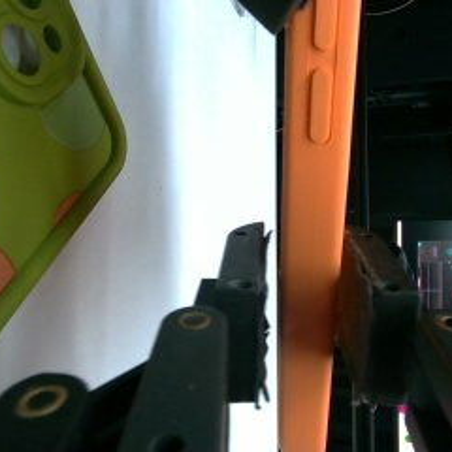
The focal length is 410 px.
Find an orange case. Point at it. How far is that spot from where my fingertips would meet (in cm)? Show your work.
Where the fingertips would meet: at (291, 249), depth ≈ 11.2 cm
Orange case: at (324, 23), depth ≈ 7.0 cm
Forward = object depth - fingertip depth = 7.0 - 11.2 = -4.2 cm
Right of the fingertips ≈ 0.2 cm
Down from the fingertips ≈ -4.1 cm
Total distance = sqrt(forward^2 + right^2 + down^2) = sqrt((-4.2)^2 + 0.2^2 + (-4.1)^2) = 5.9 cm
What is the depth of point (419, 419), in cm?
6.6
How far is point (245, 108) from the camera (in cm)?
34.0
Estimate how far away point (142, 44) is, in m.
0.185
